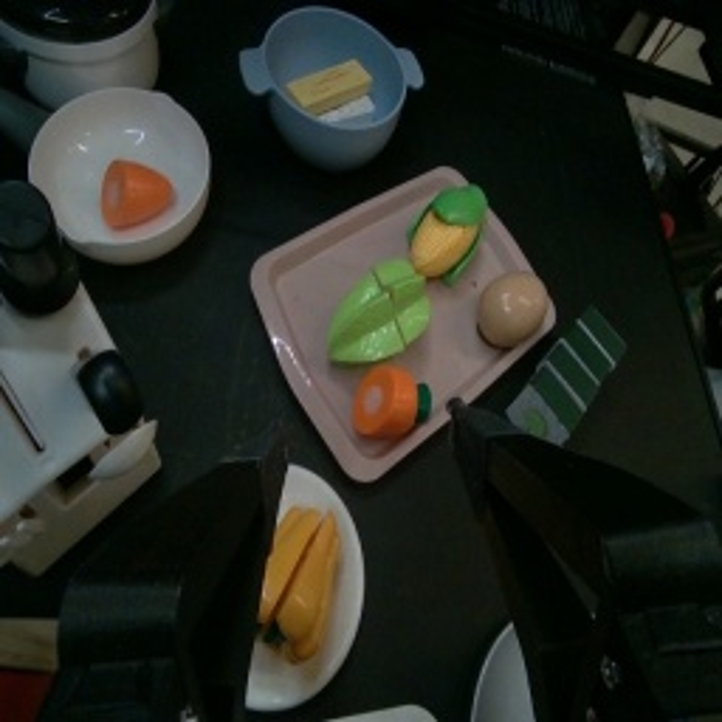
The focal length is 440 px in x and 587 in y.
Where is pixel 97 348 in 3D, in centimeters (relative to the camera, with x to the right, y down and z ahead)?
(-12.6, -0.6, 20.9)

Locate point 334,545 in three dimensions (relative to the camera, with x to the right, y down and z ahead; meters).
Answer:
(-0.017, 0.084, 0.272)

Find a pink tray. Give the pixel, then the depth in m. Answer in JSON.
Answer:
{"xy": [297, 286], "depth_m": 0.378}

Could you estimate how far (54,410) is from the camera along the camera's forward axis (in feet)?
0.644

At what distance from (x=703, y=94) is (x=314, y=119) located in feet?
1.498

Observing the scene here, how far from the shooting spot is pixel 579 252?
462 millimetres

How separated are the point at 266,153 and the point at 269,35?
0.078 meters

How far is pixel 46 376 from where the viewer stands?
0.199 meters

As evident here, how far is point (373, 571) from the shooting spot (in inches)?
11.78

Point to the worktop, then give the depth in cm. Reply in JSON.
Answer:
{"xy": [604, 212], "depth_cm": 49.7}

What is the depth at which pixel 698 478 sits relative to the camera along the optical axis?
1.257ft

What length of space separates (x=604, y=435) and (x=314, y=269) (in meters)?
0.271

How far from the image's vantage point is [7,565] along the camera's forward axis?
0.264 meters

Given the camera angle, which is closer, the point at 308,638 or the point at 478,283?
the point at 308,638

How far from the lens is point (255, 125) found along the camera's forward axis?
439mm

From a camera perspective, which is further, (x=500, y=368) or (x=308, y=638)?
(x=500, y=368)

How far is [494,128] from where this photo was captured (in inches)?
20.16

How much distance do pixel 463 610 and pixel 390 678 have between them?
0.199 ft

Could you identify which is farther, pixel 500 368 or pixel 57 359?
pixel 500 368
